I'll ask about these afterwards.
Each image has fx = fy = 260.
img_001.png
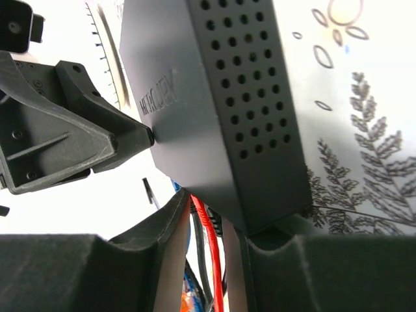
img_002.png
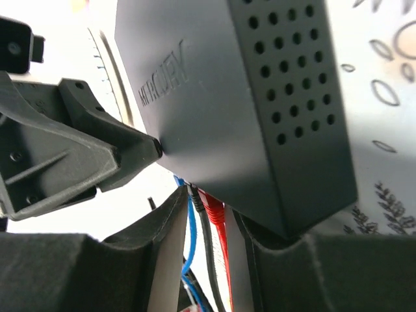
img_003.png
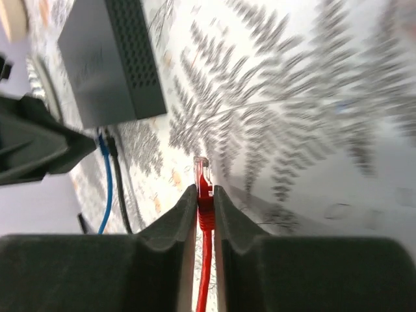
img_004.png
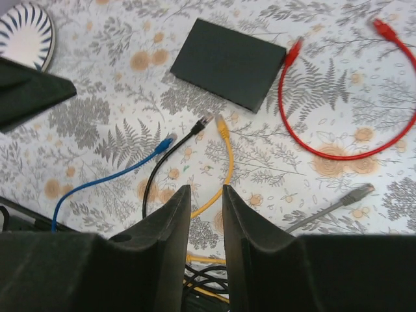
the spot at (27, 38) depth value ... 561 millimetres
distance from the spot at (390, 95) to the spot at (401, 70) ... 36 millimetres
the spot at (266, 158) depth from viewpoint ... 380 millimetres
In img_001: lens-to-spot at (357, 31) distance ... 52 millimetres
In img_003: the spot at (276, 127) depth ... 116 millimetres
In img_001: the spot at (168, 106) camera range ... 112 millimetres
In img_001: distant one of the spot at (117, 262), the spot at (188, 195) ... the spot at (188, 195)
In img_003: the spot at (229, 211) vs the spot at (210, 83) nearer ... the spot at (229, 211)
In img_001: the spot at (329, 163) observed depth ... 71 millimetres
